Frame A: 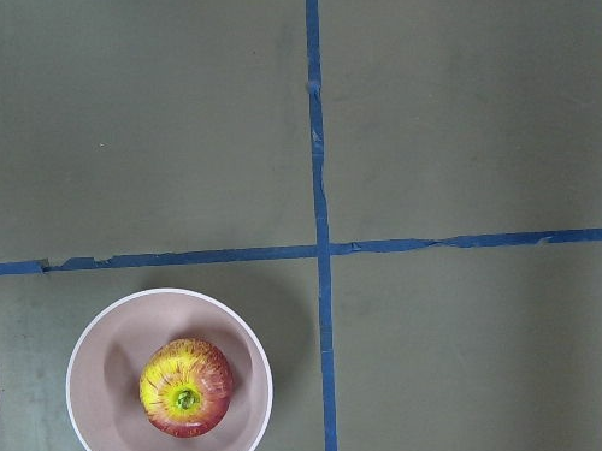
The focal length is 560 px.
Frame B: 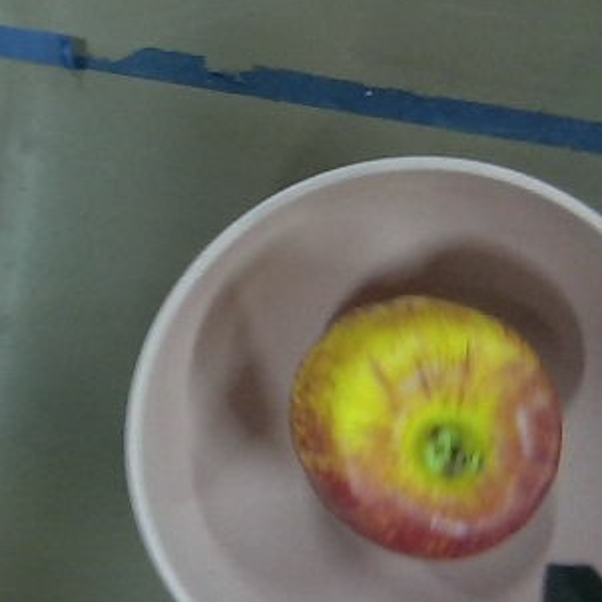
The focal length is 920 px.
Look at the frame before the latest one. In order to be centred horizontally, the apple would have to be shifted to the right.
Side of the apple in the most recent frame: right.
